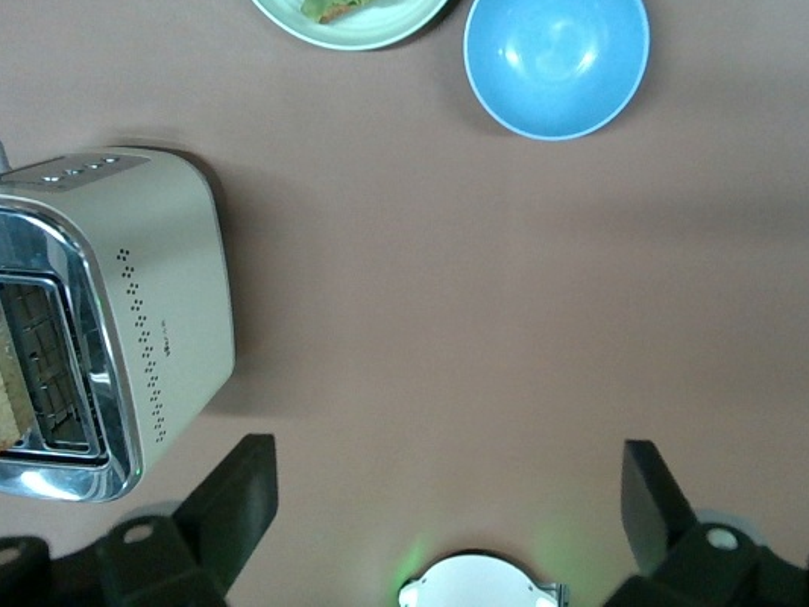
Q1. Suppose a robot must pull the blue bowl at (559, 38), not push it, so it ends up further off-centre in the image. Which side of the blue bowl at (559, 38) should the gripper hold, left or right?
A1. Right

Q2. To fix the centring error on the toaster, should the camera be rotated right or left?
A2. Left

